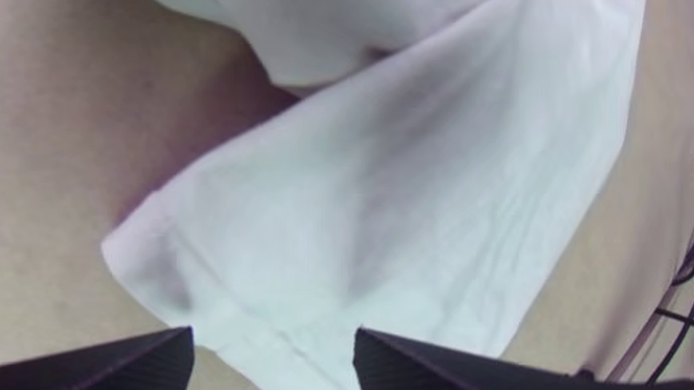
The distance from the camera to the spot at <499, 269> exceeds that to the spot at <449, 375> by 5 inches.
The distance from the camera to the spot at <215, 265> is 5 inches.
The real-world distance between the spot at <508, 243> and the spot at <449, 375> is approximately 5 inches.
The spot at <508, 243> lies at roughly 8 inches from the camera.
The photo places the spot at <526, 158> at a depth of 7 inches.
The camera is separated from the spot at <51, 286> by 4 inches.
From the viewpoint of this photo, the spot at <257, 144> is 5 inches away.
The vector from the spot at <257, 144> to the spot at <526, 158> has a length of 5 inches.
